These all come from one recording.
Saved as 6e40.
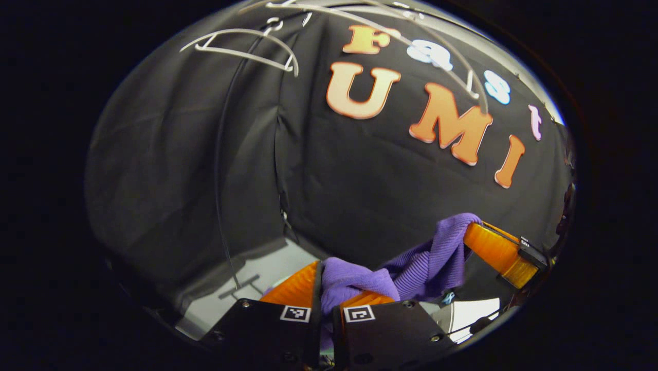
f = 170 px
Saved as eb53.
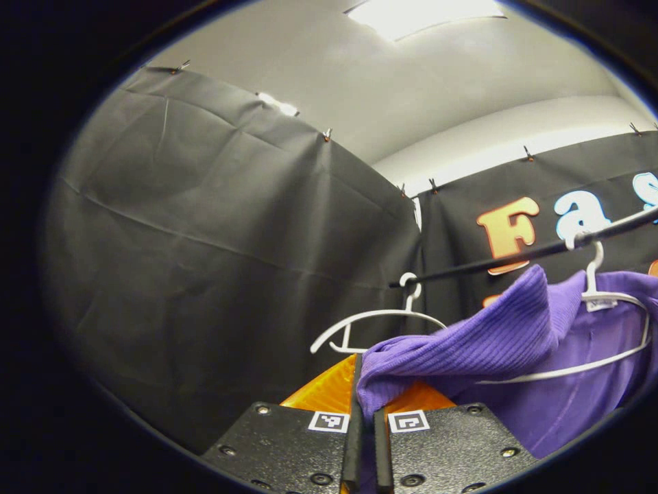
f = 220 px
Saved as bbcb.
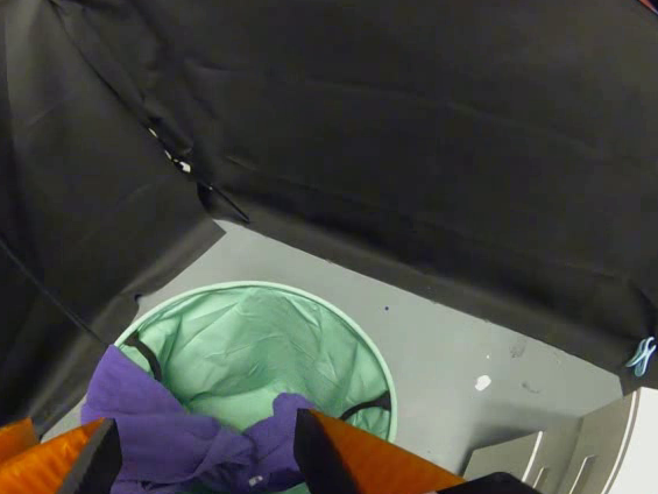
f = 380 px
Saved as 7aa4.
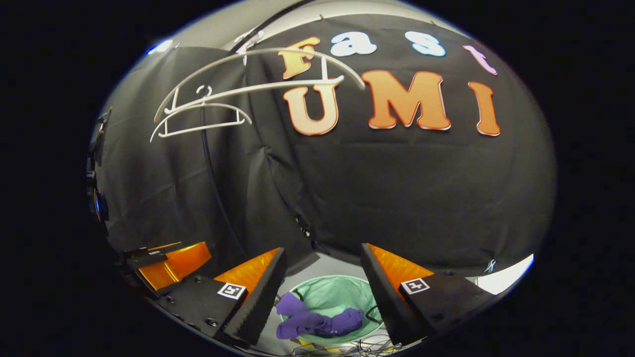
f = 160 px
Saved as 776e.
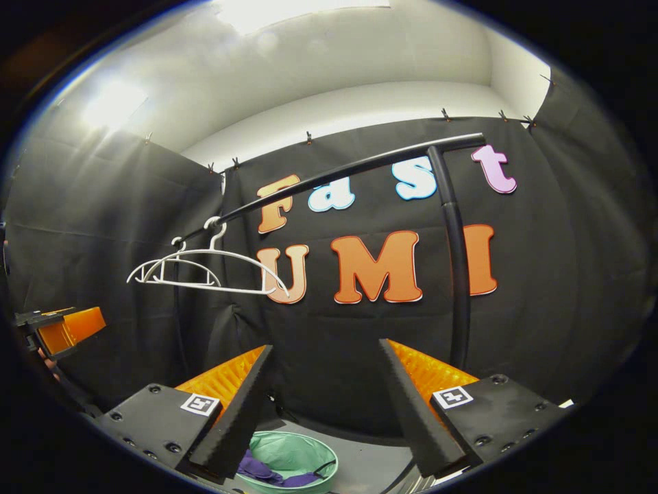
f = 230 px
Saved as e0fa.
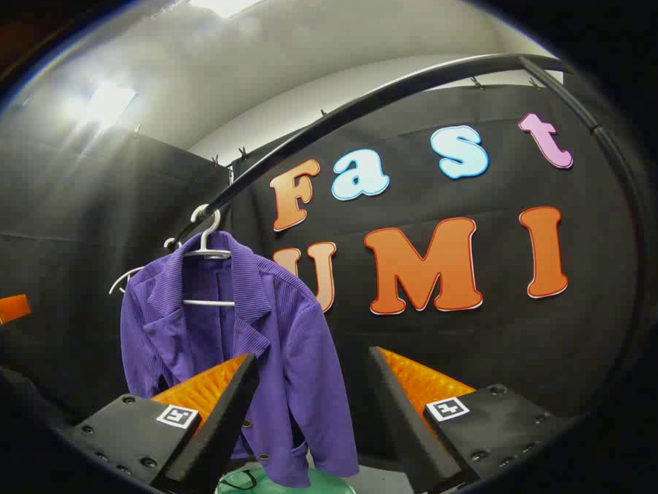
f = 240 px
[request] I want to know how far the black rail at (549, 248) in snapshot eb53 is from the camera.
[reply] roughly 6.2 inches
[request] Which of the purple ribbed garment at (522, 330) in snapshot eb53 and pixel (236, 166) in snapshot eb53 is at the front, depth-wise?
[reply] the purple ribbed garment at (522, 330) in snapshot eb53
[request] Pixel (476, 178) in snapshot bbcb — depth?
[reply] roughly 26.2 inches
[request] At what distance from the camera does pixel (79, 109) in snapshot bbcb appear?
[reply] roughly 27.0 inches
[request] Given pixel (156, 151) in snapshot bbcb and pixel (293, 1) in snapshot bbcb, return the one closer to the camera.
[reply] pixel (293, 1) in snapshot bbcb
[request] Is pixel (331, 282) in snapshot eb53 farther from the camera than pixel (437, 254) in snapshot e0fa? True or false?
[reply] false
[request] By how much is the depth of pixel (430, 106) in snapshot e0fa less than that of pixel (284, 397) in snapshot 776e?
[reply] 9.1 inches
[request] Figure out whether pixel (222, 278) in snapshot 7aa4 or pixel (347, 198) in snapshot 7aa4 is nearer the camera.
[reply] pixel (222, 278) in snapshot 7aa4
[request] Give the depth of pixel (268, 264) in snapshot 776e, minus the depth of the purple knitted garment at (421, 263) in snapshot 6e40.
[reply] 40.7 inches
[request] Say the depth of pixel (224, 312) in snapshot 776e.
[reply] roughly 46.2 inches
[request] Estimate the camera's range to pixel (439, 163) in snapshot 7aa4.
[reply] roughly 21.2 inches
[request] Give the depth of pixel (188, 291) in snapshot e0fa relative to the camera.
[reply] roughly 14.9 inches
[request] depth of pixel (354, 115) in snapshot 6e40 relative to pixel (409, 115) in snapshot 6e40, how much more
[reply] roughly 3.9 inches
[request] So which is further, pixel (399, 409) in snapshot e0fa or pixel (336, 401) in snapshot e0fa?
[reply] pixel (336, 401) in snapshot e0fa
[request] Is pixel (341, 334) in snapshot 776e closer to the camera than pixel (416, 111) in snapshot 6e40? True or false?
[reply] false
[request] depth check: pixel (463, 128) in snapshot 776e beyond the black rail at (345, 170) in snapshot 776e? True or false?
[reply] true
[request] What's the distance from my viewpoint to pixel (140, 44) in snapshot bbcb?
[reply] roughly 26.5 inches
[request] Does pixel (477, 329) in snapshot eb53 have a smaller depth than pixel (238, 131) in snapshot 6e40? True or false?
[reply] true
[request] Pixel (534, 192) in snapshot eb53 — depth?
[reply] roughly 20.4 inches
